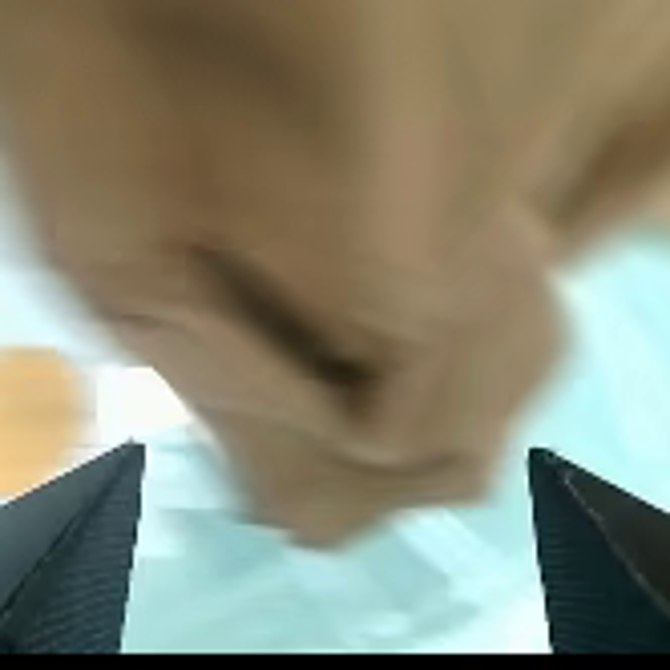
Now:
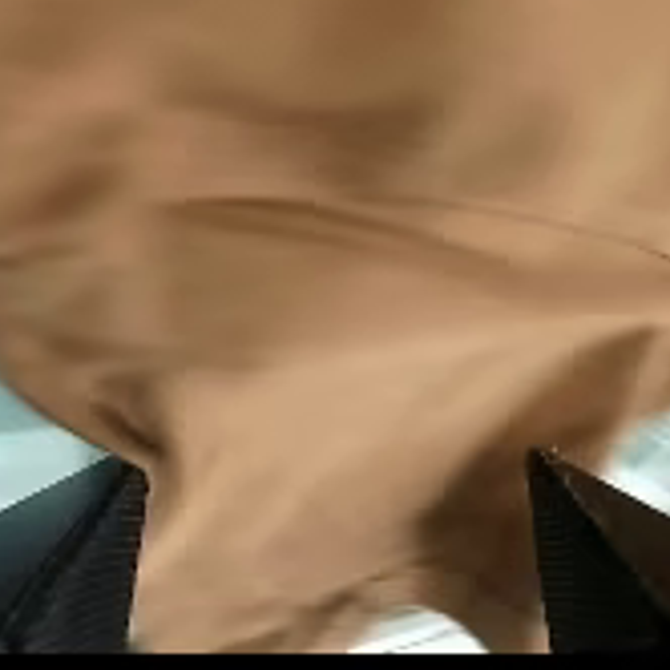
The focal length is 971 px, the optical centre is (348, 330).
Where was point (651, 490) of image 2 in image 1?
[469, 646]
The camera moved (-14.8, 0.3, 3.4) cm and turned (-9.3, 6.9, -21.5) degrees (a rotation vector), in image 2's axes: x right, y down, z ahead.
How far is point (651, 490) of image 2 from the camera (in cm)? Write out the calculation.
Same point in image 1: (469, 646)
Lens distortion: small
Corrected for the turn = (469, 646) rotated by (9.3, -6.9, 21.5) degrees = (261, 482)
Parallax in x = 261 - 651 = -390 px
Pixels from centre = 261 - 348 = -87 px
Depth = (focal length * move right - pixels from centre * move ahead) / parallax = (971 * (-14.8) - (-87) * 3.4) / (-390) = (-14370.8 - (-295.8)) / (-390) = -14075 / (-390) = 36.1 cm
